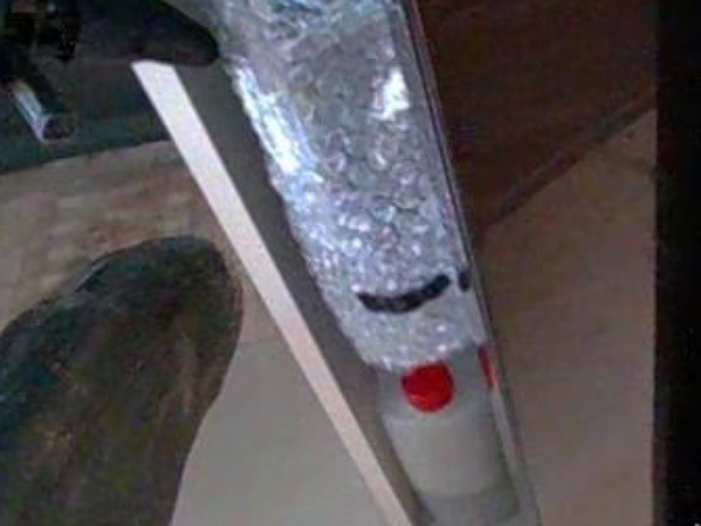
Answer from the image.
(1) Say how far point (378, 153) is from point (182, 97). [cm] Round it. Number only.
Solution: 12
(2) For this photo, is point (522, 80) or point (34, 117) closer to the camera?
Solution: point (522, 80)
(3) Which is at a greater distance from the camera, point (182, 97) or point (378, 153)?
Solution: point (182, 97)
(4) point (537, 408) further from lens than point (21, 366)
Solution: yep
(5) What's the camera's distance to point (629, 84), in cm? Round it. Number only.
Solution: 11
